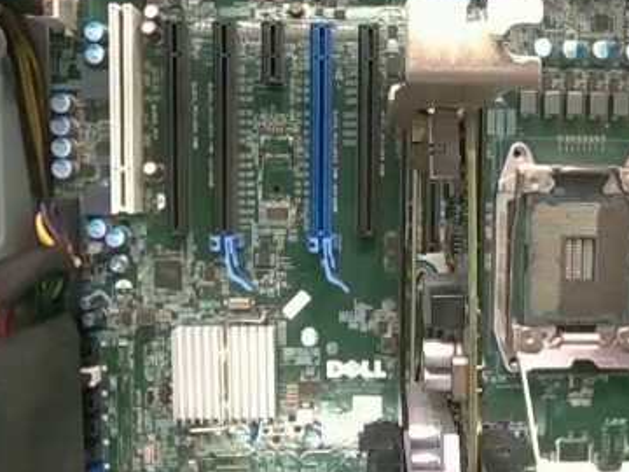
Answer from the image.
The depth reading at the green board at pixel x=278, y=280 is 30.6 centimeters.
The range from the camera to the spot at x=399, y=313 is 30.4 centimeters.
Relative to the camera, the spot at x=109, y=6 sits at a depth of 28.7 centimeters.
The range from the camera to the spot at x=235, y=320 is 30.3 centimeters.
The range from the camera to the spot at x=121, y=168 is 29.2 centimeters.
